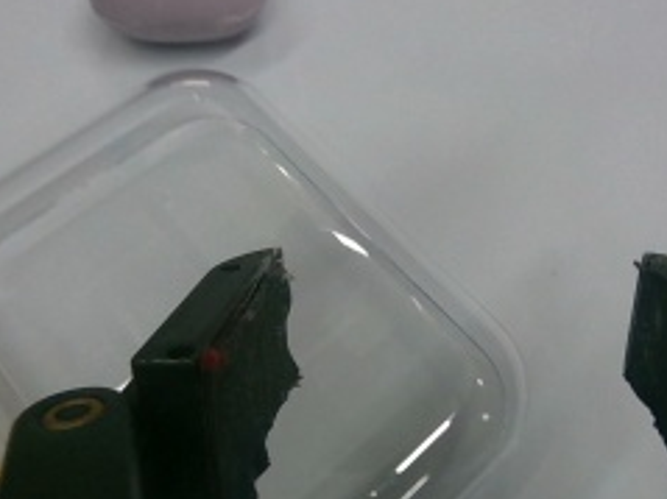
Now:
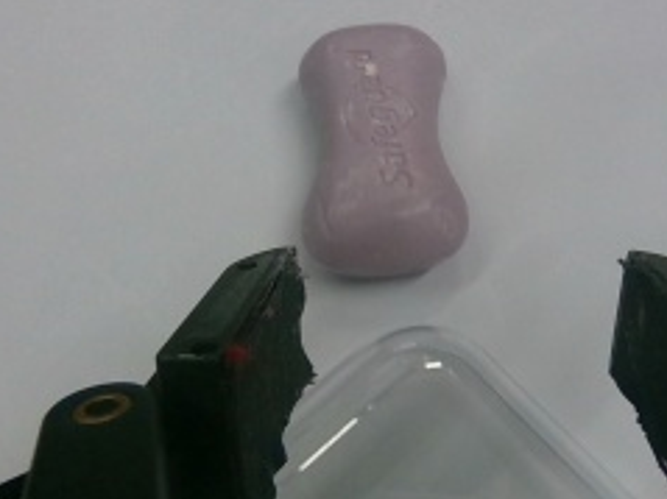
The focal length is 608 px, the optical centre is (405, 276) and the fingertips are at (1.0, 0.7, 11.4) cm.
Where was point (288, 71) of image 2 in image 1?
out of view
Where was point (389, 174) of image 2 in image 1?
out of view
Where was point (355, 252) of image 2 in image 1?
[139, 1]
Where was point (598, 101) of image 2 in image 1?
out of view
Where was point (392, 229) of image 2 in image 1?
out of view
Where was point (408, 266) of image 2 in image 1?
[201, 27]
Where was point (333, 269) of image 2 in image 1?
[118, 25]
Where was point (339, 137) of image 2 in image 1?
out of view
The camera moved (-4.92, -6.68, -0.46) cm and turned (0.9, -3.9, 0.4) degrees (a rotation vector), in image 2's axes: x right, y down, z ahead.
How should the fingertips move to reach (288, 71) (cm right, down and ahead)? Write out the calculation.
Same point in image 1: out of view, so can't triangulate
Depth by eye ≈ 23.8 cm
Right of the camera = (x − centre x) × depth ÷ focal length = (288 − 405) × 23.8 ÷ 608 = -4.6 cm
Down from the camera = (y − centre y) × depth ÷ focal length = (71 − 276) × 23.8 ÷ 608 = -8.0 cm
From the fingertips = (right, down, depth) − fingertips = (-4.6, -8.0, 23.8) − (1.0, 0.7, 11.4) = (-5.6, -8.7, 12.4) cm
Would closing now pinch that exact spot? no
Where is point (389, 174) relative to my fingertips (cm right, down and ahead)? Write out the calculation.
Same point in image 1: out of view, so can't triangulate
Depth by eye ≈ 18.0 cm
Right of the camera = (x − centre x) × depth ÷ focal length = (389 − 405) × 18.0 ÷ 608 = -0.5 cm
Down from the camera = (y − centre y) × depth ÷ focal length = (174 − 276) × 18.0 ÷ 608 = -3.0 cm
From the fingertips = (right, down, depth) − fingertips = (-0.5, -3.0, 18.0) − (1.0, 0.7, 11.4) = (-1.5, -3.7, 6.6) cm
Would closing now pinch that exact spot? no
